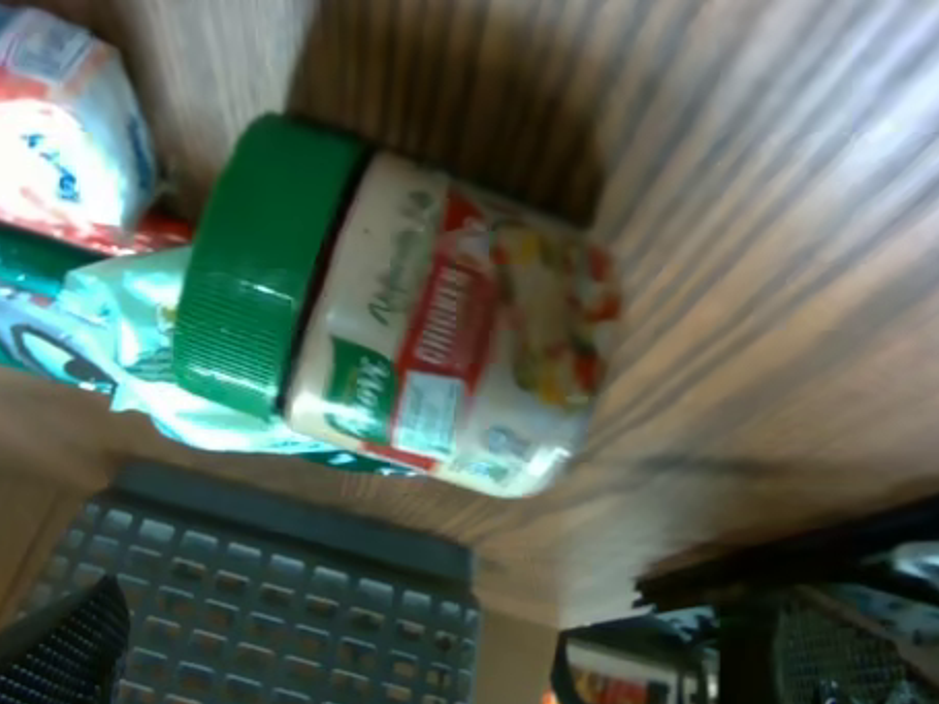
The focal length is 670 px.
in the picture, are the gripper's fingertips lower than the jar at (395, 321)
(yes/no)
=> yes
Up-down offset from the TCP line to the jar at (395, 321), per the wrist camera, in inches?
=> 1.0 inches up
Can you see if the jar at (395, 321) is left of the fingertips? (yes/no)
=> yes
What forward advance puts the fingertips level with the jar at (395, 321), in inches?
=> 1.9 inches
